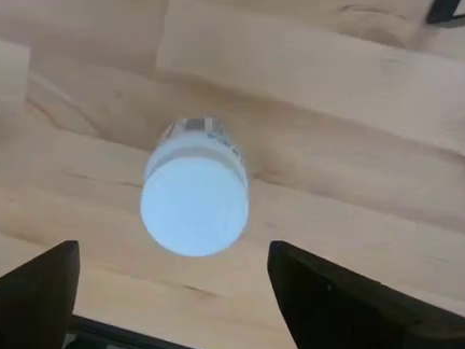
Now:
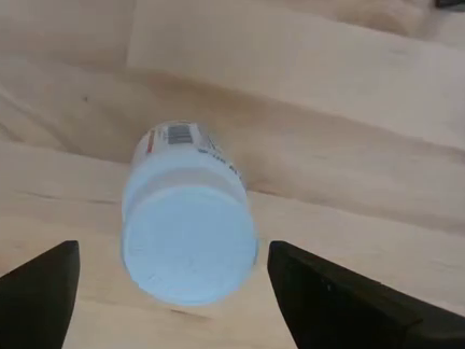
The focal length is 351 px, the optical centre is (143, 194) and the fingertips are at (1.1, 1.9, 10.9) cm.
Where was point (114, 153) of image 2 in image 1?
[142, 142]
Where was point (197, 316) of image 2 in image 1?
[208, 293]
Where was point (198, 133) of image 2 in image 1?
[211, 123]
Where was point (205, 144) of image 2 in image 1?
[214, 132]
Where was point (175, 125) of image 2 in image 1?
[194, 118]
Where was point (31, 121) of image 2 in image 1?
[74, 111]
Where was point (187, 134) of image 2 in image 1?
[202, 123]
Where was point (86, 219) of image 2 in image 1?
[114, 199]
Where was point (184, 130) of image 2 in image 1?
[199, 121]
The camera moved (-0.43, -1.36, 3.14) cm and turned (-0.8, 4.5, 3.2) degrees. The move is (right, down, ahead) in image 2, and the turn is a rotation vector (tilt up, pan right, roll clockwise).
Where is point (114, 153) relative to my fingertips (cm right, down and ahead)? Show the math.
Match in image 1: (142, 142)
Lens distortion: small
With the camera's turn undone = (142, 142) rotated by (0.8, -4.5, -3.2) degrees = (111, 138)
Parallax in y = 138 − 153 = -15 px
Pixels from centre = 138 − 194 = -56 px
Depth = (focal length × move down − pixels from centre × move ahead) ÷ parallax = (351 × (-1.36) − (-56) × 3.14) ÷ (-15) = (-477.36 − (-175.84)) ÷ (-15) = -301.52 ÷ (-15) = 20.1 cm
Right of the camera = (x − centre x) × depth ÷ focal length = (114 − 143) × 20.1 ÷ 351 = -1.7 cm
Down from the camera = (y − centre y) × depth ÷ focal length = (153 − 194) × 20.1 ÷ 351 = -2.3 cm
Offset = (right, down, depth) − fingertips = (-1.7, -2.3, 20.1) − (1.1, 1.9, 10.9) = (-2.8, -4.2, 9.2) cm
Would closing now pinch that exact spot? no
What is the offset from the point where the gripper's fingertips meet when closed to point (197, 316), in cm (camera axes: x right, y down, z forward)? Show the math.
Match in image 1: (208, 293)
Lens distortion: small
With the camera's turn undone = (208, 293) rotated by (0.8, -4.5, -3.2) degrees = (185, 284)
Parallax in y = 284 − 316 = -32 px
Pixels from centre = 284 − 194 = 90 px
Depth = (focal length × move down − pixels from centre × move ahead) ÷ parallax = (351 × (-1.36) − 90 × 3.14) ÷ (-32) = (-477.36 − 282.6) ÷ (-32) = -759.96 ÷ (-32) = 23.7 cm
Right of the camera = (x − centre x) × depth ÷ focal length = (197 − 143) × 23.7 ÷ 351 = 3.6 cm
Down from the camera = (y − centre y) × depth ÷ focal length = (316 − 194) × 23.7 ÷ 351 = 8.2 cm
Offset = (right, down, depth) − fingertips = (3.6, 8.2, 23.7) − (1.1, 1.9, 10.9) = (2.5, 6.3, 12.8) cm
Would closing now pinch that exact spot? no
